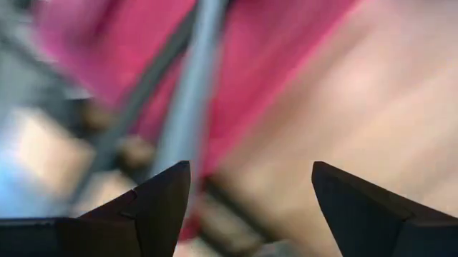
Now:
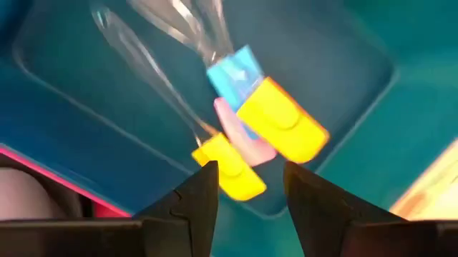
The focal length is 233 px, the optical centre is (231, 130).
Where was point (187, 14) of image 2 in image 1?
out of view
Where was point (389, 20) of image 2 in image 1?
out of view
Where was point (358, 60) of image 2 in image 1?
out of view
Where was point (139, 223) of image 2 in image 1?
on the gripper
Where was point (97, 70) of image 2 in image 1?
out of view
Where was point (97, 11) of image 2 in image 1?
out of view
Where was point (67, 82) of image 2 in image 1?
out of view
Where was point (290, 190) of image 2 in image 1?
on the gripper
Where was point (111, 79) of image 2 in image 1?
out of view
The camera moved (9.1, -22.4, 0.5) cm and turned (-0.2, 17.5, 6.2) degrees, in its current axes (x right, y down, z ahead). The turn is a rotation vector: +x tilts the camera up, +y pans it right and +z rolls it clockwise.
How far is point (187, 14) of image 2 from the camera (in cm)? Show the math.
Match in image 1: out of view, so can't triangulate
Depth ≈ 15.1 cm
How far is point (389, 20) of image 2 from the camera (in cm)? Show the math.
Match in image 1: out of view, so can't triangulate
Depth ≈ 15.0 cm
